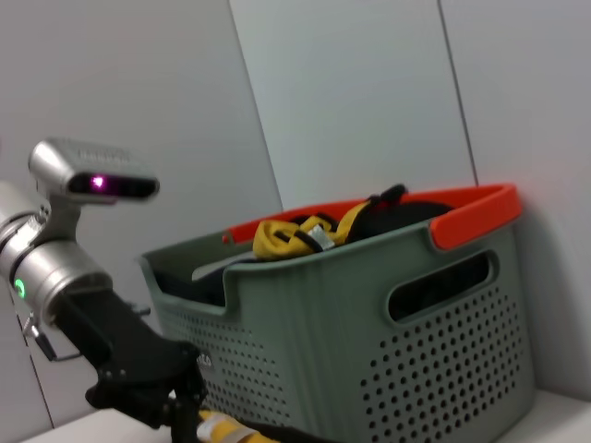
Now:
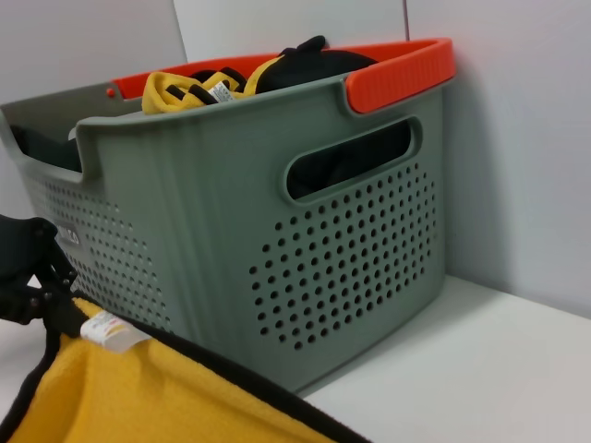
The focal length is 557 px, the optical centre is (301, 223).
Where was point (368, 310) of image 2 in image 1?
[466, 421]
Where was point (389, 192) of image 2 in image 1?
[475, 313]
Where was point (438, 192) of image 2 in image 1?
[520, 312]
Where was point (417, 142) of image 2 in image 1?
[495, 270]
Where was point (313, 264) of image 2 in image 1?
[414, 377]
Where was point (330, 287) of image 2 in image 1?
[429, 399]
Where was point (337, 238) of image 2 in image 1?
[433, 354]
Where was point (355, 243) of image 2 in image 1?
[449, 358]
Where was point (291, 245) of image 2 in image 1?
[394, 360]
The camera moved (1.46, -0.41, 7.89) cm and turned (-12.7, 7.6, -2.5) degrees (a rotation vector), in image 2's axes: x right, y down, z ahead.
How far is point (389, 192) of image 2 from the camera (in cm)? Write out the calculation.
Match in image 1: (475, 313)
Lens distortion: small
Corrected for the turn = (475, 313) rotated by (12.7, -7.6, 2.5) degrees = (394, 193)
Parallax in x = 394 - 389 = 5 px, too small to triangulate
Depth by eye ~ 36.2 cm
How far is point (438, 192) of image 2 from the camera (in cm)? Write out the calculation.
Match in image 1: (520, 312)
Lens distortion: small
Corrected for the turn = (520, 312) rotated by (12.7, -7.6, 2.5) degrees = (435, 194)
Parallax in x = 435 - 438 = -3 px, too small to triangulate
Depth by eye ~ 40.2 cm
